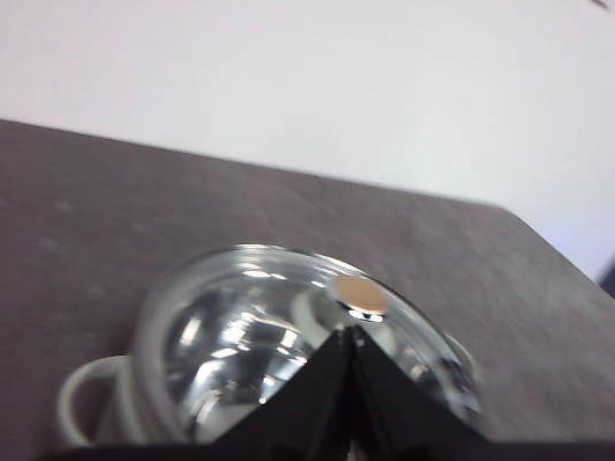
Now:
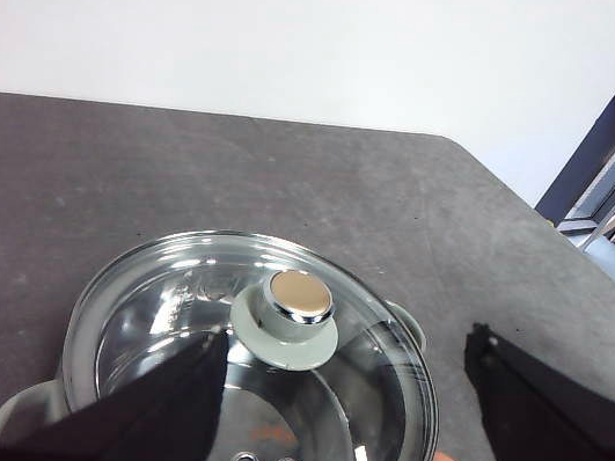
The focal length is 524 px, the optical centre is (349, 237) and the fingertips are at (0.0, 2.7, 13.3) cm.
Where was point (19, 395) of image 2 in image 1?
[90, 365]
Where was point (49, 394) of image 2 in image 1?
[119, 369]
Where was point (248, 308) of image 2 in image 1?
[309, 309]
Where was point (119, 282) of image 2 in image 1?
[193, 278]
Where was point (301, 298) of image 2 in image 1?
[361, 298]
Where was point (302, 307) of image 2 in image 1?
[362, 306]
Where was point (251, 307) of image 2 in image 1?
[313, 308]
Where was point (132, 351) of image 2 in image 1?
[197, 352]
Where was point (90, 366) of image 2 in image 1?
[160, 348]
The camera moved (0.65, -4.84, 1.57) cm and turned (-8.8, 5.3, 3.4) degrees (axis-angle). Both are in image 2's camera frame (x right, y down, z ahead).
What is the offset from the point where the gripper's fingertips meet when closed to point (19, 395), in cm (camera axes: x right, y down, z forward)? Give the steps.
Same point in image 1: (90, 365)
Lens distortion: small
Without the rotation = (90, 365) rotated by (8.8, -5.3, -3.4) degrees = (41, 303)
Parallax in y = 303 - 395 = -92 px
Pixels from centre = 303 - 237 = 66 px
Depth = (focal length * move down - pixels from centre * move ahead) / parallax = (524 * (-4.84) - 66 * 1.57) / (-92) = (-2536.16 - 103.62) / (-92) = -2639.78 / (-92) = 28.7 cm
Right of the camera: about -17.9 cm
Down from the camera: about 8.6 cm
Offset = (right, down, depth) - fingertips = (-17.9, 8.6, 28.7) - (0.0, 2.7, 13.3) = (-17.9, 5.9, 15.4) cm
Is that point where the fingertips would close? no
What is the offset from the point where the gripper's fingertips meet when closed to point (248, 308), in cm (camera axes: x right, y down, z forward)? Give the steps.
Same point in image 1: (309, 309)
Lens distortion: small
Without the rotation = (309, 309) rotated by (8.8, -5.3, -3.4) degrees = (262, 232)
Parallax in y = 232 - 308 = -76 px
Pixels from centre = 232 - 237 = -5 px
Depth = (focal length * move down - pixels from centre * move ahead) / parallax = (524 * (-4.84) - (-5) * 1.57) / (-76) = (-2536.16 - (-7.85)) / (-76) = -2528.31 / (-76) = 33.3 cm
Right of the camera = (x - centre x) * depth / focal length = (248 - 349) * 33.3 / 524 = -6.4 cm
Down from the camera = (y - centre y) * depth / focal length = (308 - 237) * 33.3 / 524 = 4.5 cm
Offset = (right, down, depth) - fingertips = (-6.4, 4.5, 33.3) - (0.0, 2.7, 13.3) = (-6.4, 1.8, 20.0) cm
Is that point where the fingertips would close? no
